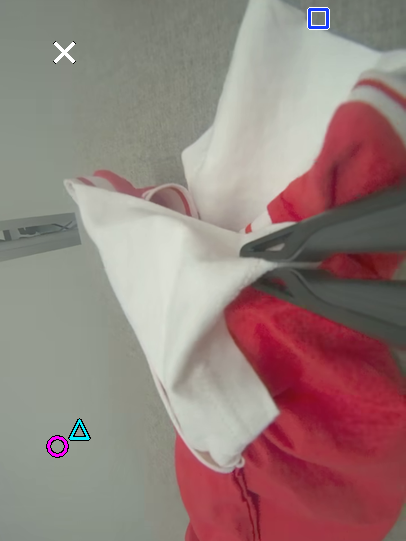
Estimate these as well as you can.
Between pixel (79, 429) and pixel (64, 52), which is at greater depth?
pixel (79, 429)
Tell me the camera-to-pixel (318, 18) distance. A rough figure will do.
approximately 10 centimetres
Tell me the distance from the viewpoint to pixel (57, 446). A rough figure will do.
approximately 64 centimetres
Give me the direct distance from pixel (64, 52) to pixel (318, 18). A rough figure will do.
approximately 26 centimetres
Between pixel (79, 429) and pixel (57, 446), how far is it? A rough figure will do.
approximately 5 centimetres
